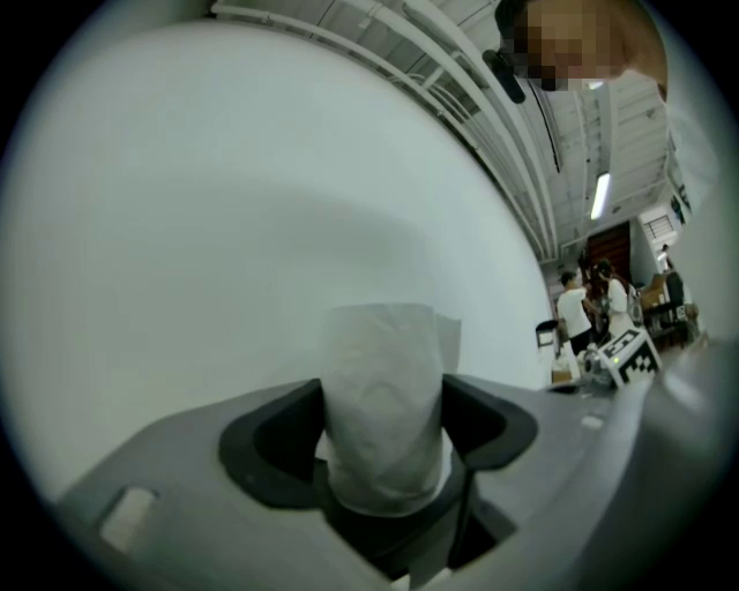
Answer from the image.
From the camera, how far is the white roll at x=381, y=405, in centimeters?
Roughly 8.3 cm.

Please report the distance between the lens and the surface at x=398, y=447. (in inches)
Roughly 3.2 in.

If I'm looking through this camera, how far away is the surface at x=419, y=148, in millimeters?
Roughly 435 mm.

